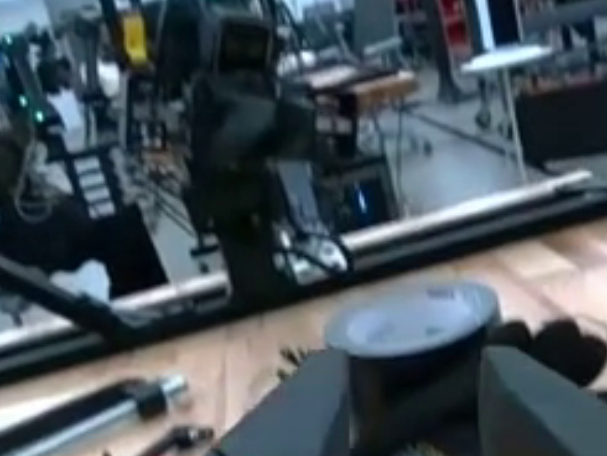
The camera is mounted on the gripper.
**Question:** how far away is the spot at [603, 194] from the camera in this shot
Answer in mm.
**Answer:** about 786 millimeters

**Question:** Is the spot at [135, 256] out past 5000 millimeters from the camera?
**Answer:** no

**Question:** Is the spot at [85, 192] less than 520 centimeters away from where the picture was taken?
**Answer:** yes

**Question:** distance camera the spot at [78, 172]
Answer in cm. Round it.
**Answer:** about 242 centimeters

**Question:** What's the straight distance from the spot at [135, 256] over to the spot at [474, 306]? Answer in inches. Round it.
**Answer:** about 90 inches

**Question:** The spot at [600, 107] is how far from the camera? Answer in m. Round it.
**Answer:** about 4.09 meters

